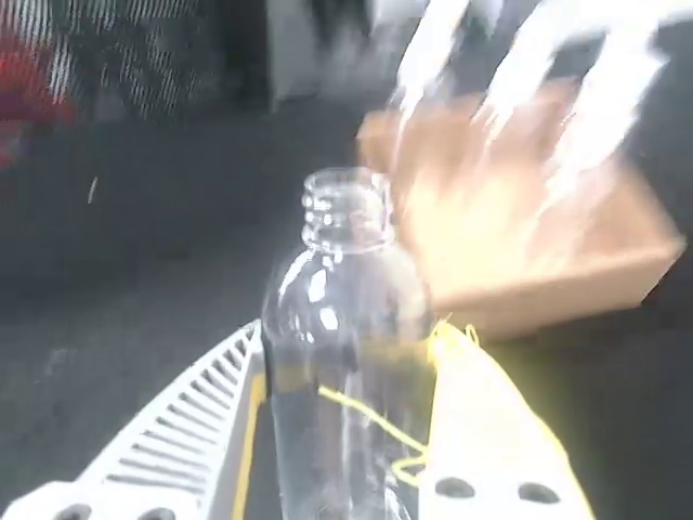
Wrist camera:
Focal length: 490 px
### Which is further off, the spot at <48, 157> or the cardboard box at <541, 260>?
The more distant is the spot at <48, 157>.

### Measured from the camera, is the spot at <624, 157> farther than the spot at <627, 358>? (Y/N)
Y

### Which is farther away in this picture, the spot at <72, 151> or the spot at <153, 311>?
I think the spot at <72, 151>.

